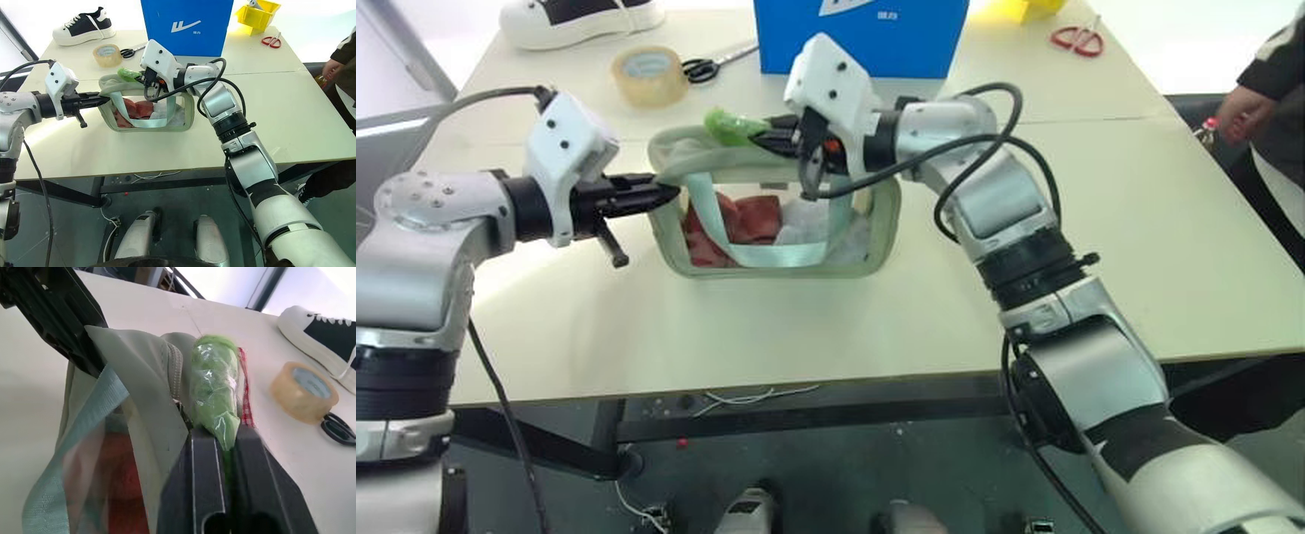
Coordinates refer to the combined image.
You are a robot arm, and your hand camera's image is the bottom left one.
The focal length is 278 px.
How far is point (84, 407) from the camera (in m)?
0.140
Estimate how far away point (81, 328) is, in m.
0.149
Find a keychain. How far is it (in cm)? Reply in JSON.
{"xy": [214, 399], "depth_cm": 8.4}
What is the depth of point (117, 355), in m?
0.130
